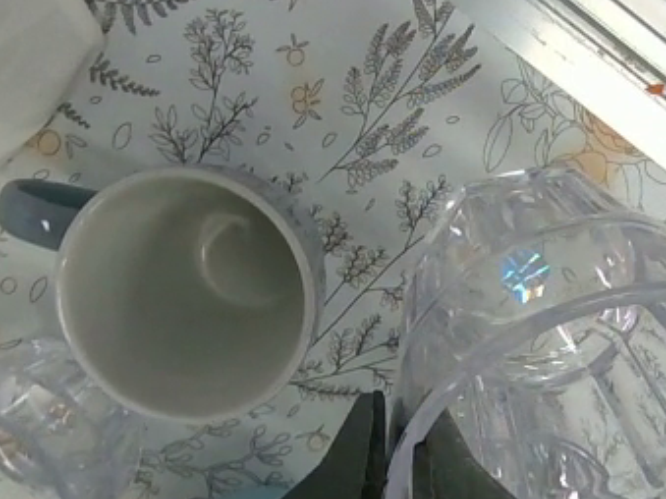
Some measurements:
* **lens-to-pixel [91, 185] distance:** 11.6 inches
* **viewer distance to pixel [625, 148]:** 10.8 inches
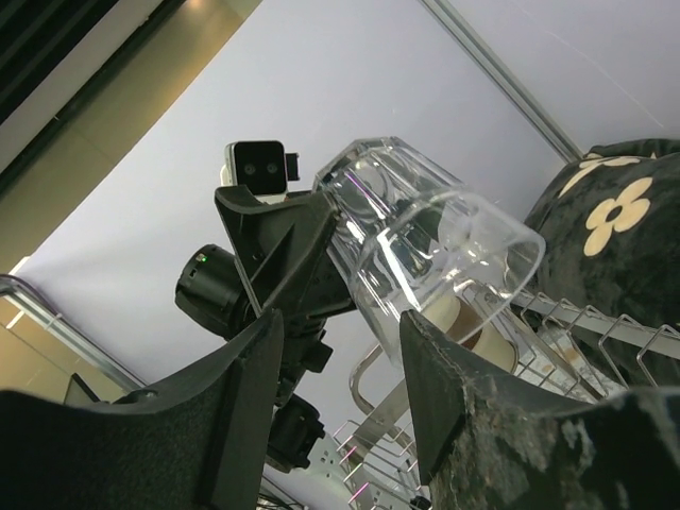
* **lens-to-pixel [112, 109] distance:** 89.1 inches
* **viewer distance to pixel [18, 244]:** 90.6 inches
